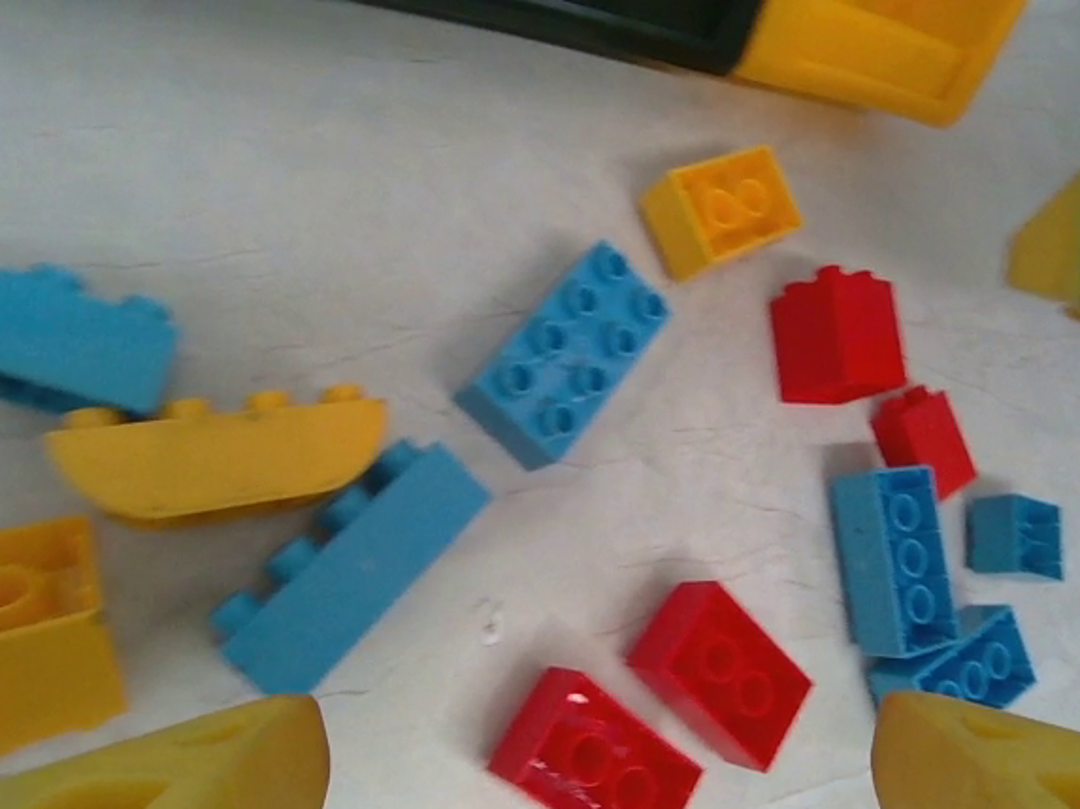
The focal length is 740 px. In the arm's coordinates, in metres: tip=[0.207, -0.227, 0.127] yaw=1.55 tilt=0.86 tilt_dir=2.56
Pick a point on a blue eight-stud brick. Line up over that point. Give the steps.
Blue eight-stud brick: at (568, 351)
Where the gripper would land: (366, 686)
Error right in the image ~ 0.043 m
Error up in the image ~ 0.089 m
Image right, in the arm's axes = (cos(yaw), sin(yaw)) = (cos(1.55), sin(1.55)) = (0.021, 1.000)
Image up, in the arm's axes = (-sin(yaw), cos(yaw)) = (-1.000, 0.021)
Move = error right * image right + error up * image up = 0.043 * (0.021, 1.000) + 0.089 * (-1.000, 0.021) = (-0.088, 0.045) m
Goal = tip + move = (0.207, -0.227) + (-0.088, 0.045) = (0.119, -0.182) m
Length of the move = sqrt((-0.088)**2 + 0.045**2) = 0.099 m
Already lined up (within 0.02 m)? 0.099 >= 0.02, so no
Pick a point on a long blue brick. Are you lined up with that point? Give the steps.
Long blue brick: at (349, 568)
Where the gripper would land: (366, 686)
Error right in the image ~ -0.014 m
Error up in the image ~ 0.026 m
Image right, in the arm's axes = (cos(yaw), sin(yaw)) = (cos(1.55), sin(1.55)) = (0.021, 1.000)
Image up, in the arm's axes = (-sin(yaw), cos(yaw)) = (-1.000, 0.021)
Move = error right * image right + error up * image up = -0.014 * (0.021, 1.000) + 0.026 * (-1.000, 0.021) = (-0.026, -0.013) m
Goal = tip + move = (0.207, -0.227) + (-0.026, -0.013) = (0.181, -0.240) m
Length of the move = sqrt((-0.026)**2 + (-0.013)**2) = 0.029 m
Lined up (within 0.02 m)? 0.029 >= 0.02, so no
